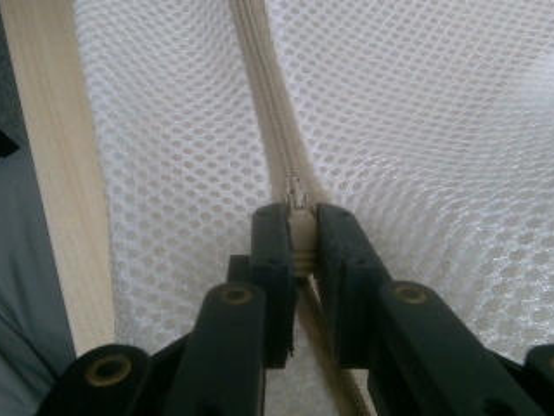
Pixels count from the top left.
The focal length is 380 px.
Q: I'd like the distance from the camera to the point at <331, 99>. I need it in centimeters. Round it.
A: I'd say 12 cm.
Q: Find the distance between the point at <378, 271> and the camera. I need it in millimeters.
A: About 71 mm.
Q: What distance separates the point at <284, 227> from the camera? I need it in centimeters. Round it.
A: I'd estimate 9 cm.
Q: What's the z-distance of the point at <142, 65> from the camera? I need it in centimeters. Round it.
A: About 12 cm from the camera.
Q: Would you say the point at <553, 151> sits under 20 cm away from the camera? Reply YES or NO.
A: YES
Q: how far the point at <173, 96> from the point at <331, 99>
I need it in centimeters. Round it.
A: Approximately 5 cm.
